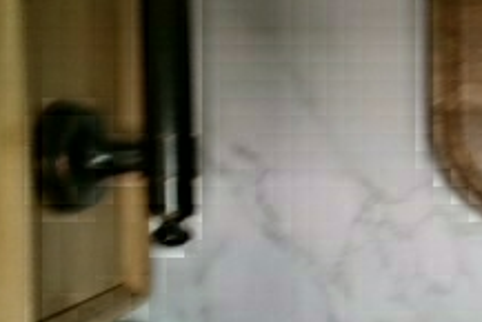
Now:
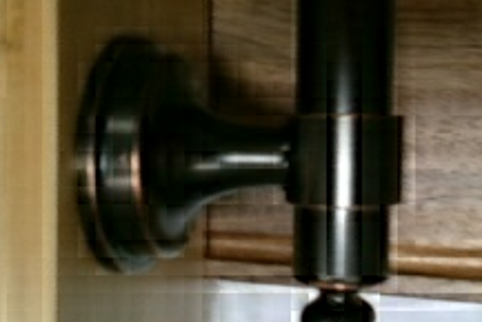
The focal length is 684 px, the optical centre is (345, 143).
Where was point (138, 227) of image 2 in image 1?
moved
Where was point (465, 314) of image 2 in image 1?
out of view
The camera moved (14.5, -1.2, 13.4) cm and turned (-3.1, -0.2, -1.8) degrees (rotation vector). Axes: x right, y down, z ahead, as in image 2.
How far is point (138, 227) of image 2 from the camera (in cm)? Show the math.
In image 1: it moved, so can't triangulate
Depth ≈ 13.9 cm
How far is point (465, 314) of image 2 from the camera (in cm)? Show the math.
In image 1: out of view, so can't triangulate
Depth ≈ 22.8 cm
